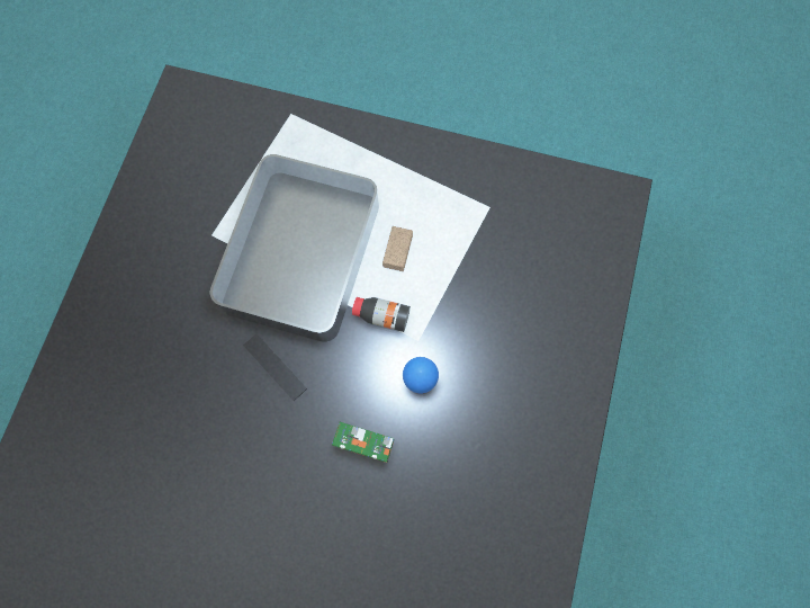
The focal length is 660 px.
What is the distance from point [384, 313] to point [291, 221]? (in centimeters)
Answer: about 24 cm
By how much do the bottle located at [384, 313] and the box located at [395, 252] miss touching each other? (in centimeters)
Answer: about 6 cm
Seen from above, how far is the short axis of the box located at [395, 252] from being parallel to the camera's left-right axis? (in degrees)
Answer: about 17°
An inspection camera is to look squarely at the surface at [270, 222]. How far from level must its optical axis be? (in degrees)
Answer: about 90°
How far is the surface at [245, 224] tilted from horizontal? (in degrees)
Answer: about 88°
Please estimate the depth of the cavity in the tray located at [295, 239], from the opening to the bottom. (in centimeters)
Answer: about 6 cm
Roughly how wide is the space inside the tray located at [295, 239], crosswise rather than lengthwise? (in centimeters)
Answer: about 20 cm
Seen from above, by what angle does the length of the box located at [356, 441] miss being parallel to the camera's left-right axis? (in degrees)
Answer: about 17°
